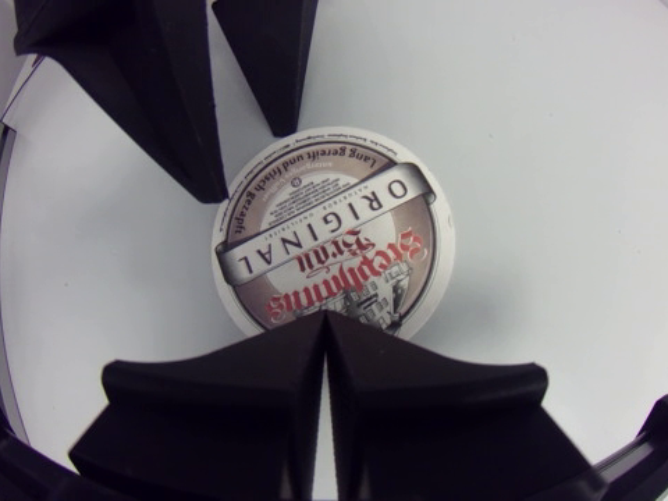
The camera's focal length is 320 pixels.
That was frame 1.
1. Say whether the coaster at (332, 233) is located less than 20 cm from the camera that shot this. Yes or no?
yes
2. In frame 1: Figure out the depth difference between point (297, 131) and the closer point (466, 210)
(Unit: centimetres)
2.1
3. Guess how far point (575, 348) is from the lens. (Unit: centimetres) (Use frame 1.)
9.7
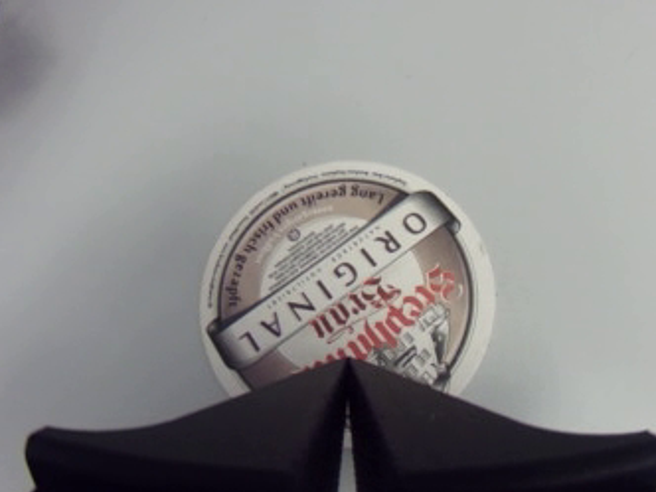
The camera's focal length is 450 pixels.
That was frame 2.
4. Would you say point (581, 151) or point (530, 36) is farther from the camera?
point (530, 36)
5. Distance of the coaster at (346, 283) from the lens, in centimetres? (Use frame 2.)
14.9
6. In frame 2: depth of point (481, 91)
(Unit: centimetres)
17.1
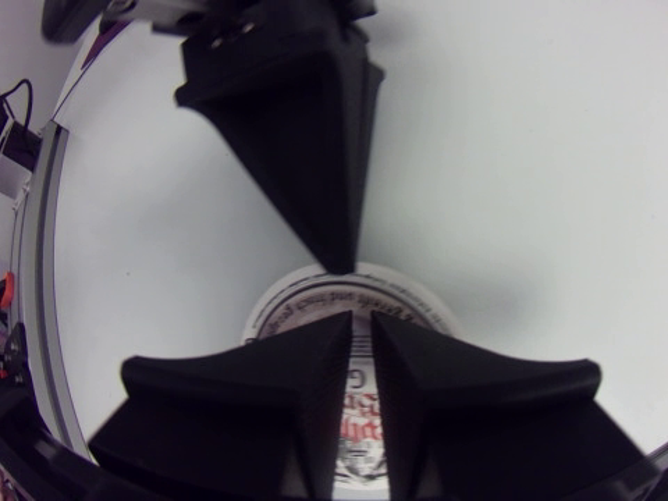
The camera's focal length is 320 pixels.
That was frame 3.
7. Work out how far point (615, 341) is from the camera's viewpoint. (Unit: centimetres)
9.2
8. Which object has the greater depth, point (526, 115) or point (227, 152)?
point (227, 152)
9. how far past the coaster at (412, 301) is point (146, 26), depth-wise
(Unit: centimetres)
17.7
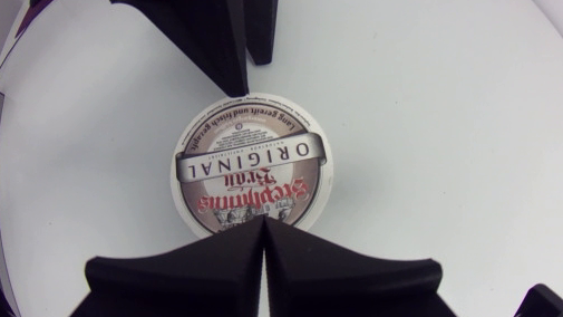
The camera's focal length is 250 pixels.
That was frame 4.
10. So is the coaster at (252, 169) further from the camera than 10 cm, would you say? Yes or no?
yes
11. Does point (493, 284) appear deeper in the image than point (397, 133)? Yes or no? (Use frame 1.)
no
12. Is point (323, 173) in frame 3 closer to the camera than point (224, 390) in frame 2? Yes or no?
yes
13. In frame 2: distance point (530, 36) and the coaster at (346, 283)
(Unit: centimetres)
14.5
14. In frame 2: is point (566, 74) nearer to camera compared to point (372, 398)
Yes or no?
no
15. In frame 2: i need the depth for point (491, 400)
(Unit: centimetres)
12.6
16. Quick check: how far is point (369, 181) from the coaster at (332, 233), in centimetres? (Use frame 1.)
2.6
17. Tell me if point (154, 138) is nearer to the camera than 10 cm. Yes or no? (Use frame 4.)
no
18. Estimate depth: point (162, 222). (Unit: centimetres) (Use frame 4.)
14.3
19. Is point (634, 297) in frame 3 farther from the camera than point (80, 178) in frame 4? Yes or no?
no
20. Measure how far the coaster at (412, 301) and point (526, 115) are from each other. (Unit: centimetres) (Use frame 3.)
11.0
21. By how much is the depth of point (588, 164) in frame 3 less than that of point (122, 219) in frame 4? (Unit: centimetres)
3.2
